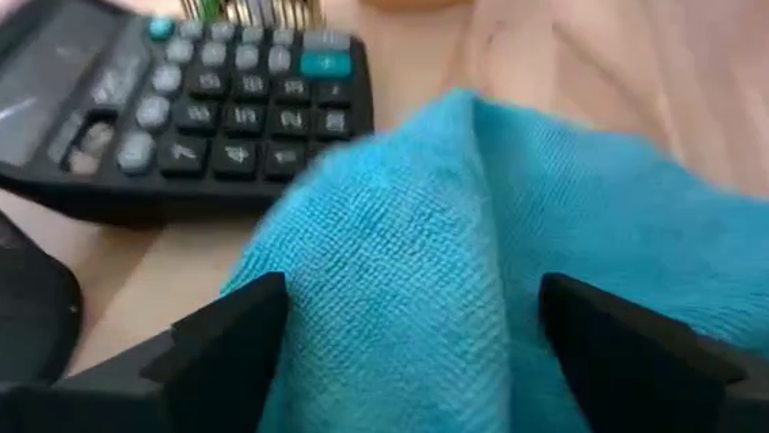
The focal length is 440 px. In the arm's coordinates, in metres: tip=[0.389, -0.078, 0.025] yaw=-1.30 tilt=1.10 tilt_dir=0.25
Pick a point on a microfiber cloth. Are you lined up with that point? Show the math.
Microfiber cloth: pixel (415, 235)
Spot straight below the gripper: (416, 291)
Error right in the image ~ 0.000 m
Error up in the image ~ 0.006 m
Image right, in the arm's axes = (cos(yaw), sin(yaw)) = (cos(-1.30), sin(-1.30)) = (0.267, -0.964)
Image up, in the arm's axes = (-sin(yaw), cos(yaw)) = (0.964, 0.267)
Move = error right * image right + error up * image up = 0.000 * (0.267, -0.964) + 0.006 * (0.964, 0.267) = (0.006, 0.002) m
Goal = tip + move = (0.389, -0.078) + (0.006, 0.002) = (0.395, -0.076) m
Distance to move = sqrt(0.006**2 + 0.002**2) = 0.006 m
Lined up (within 0.02 m)? 0.006 < 0.02, so yes
